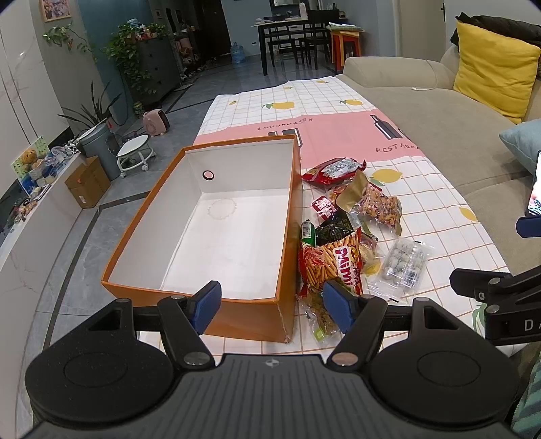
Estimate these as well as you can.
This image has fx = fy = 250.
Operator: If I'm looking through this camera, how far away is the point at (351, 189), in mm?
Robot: 389 mm.
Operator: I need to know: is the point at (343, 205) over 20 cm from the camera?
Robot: Yes.
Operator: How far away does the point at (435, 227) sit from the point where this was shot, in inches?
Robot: Around 14.0 in.
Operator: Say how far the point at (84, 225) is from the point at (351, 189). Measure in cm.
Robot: Roughly 152.6 cm in a straight line.
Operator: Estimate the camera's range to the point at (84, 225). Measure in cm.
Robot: Approximately 123.3 cm.
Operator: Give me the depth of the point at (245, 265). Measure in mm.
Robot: 372 mm from the camera.
